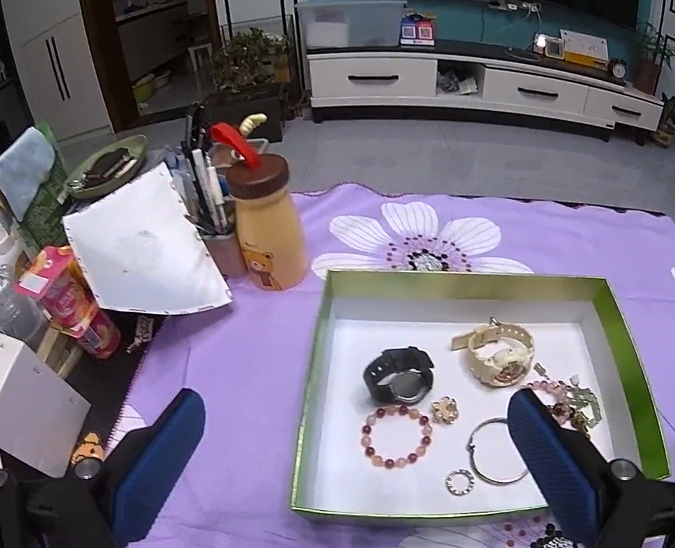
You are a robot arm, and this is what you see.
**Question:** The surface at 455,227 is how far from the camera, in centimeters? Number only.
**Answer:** 47.8

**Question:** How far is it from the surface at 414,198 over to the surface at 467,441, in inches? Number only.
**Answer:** 13.8

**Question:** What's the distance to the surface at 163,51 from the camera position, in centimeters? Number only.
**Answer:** 268.0

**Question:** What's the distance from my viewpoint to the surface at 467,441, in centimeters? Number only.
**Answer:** 28.0

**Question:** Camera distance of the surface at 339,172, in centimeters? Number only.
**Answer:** 145.3

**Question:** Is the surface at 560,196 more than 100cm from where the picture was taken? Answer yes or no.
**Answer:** yes

